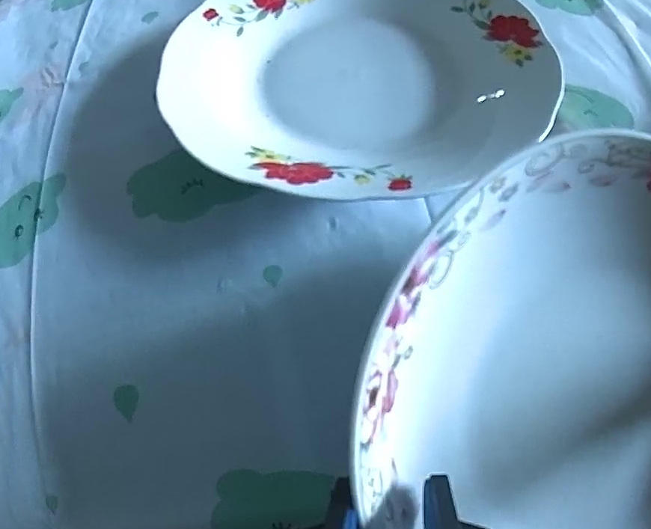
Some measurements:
The point at (370,254) has a depth from the camera of 17.8 cm.
Measured from the camera, the point at (620,381) is 12.7 cm away.
The camera is separated from the point at (584,188) by 12.1 cm.
